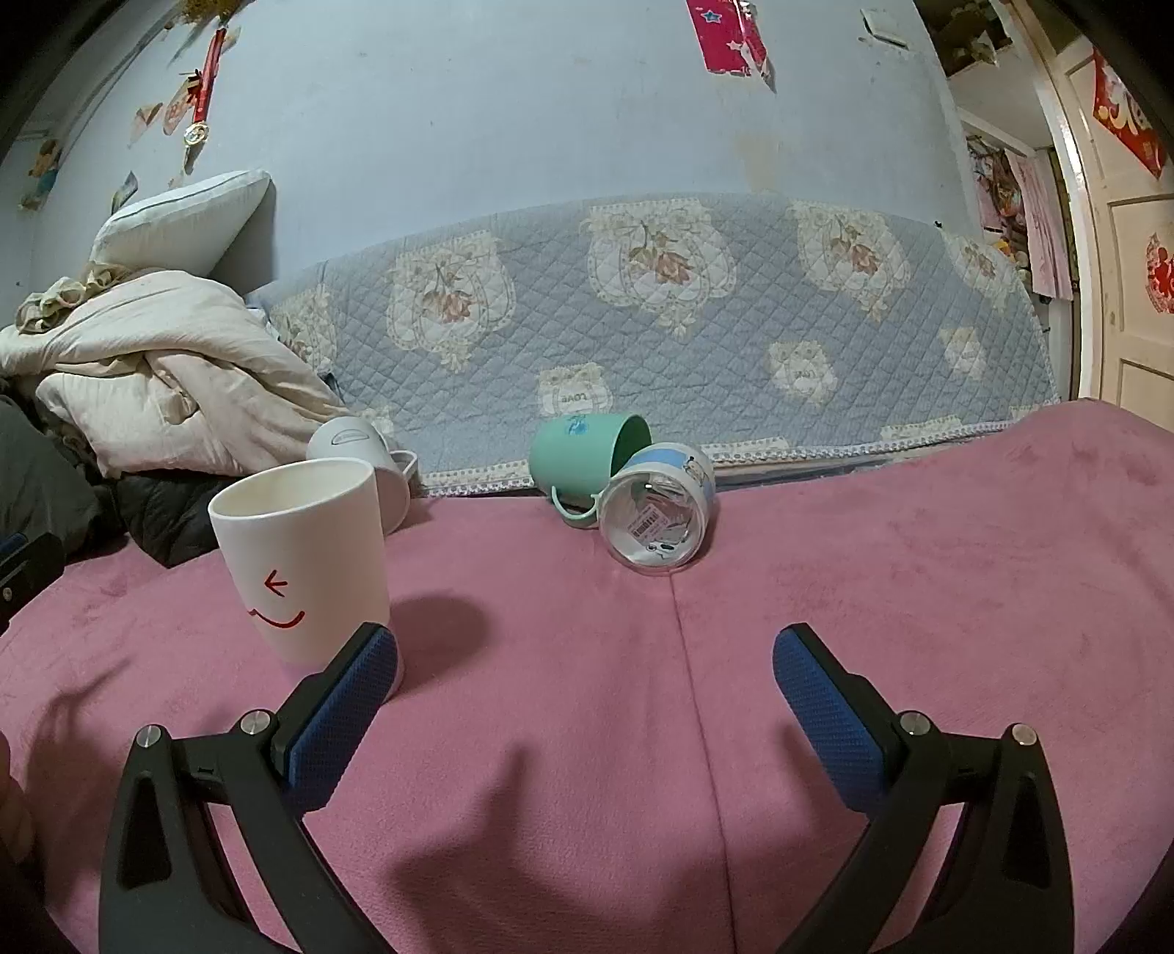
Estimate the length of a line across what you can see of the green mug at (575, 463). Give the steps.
Real size ≈ 9.0 cm
Edges: (551, 499), (610, 414)
Size in the image = sqrt((610 - 551)^2 + (499 - 414)^2) = 103 px
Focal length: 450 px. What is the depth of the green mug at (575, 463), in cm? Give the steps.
Distance = focal length * real size / size in the image = 450 * 9.0 / 103 = 39.3 cm
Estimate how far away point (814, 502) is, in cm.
36.7
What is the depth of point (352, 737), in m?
0.079
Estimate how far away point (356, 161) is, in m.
0.567
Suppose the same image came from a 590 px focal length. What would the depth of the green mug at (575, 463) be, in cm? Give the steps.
Distance = focal length * real size / size in the image = 590 * 9.0 / 103 = 51.6 cm
